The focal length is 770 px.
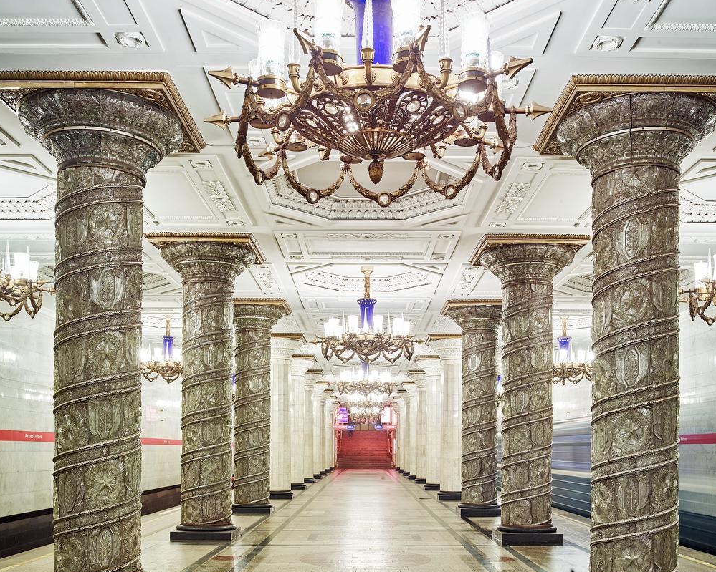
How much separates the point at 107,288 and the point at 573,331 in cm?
1666

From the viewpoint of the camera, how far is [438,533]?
1204 centimetres

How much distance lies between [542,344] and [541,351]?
10cm

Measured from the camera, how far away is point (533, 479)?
1020 centimetres

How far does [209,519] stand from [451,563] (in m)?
3.72

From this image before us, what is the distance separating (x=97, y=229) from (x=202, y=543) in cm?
575

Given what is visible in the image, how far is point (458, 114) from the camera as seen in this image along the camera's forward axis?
381 centimetres

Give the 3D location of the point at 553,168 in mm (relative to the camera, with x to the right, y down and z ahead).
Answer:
(2080, -1248, 8147)

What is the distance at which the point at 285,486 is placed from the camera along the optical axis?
764 inches

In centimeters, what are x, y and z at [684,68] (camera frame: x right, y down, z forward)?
(249, -166, 587)

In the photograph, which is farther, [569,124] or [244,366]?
[244,366]

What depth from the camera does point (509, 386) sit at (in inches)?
405

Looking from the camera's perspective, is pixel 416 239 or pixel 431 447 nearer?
pixel 416 239

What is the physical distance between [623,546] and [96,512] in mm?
4282

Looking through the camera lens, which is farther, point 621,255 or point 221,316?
point 221,316

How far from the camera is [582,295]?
1544 centimetres

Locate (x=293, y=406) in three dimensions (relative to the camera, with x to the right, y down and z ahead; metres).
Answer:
(-2.06, 3.87, 24.38)

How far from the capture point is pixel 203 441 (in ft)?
35.0

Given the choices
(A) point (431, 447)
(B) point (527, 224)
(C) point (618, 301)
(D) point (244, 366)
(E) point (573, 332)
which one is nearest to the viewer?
(C) point (618, 301)

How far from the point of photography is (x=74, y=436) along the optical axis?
20.4 ft

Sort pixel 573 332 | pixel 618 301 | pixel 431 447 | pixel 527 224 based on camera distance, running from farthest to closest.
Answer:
1. pixel 431 447
2. pixel 573 332
3. pixel 527 224
4. pixel 618 301

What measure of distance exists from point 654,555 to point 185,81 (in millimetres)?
5354

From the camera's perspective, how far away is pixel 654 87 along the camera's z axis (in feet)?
20.0
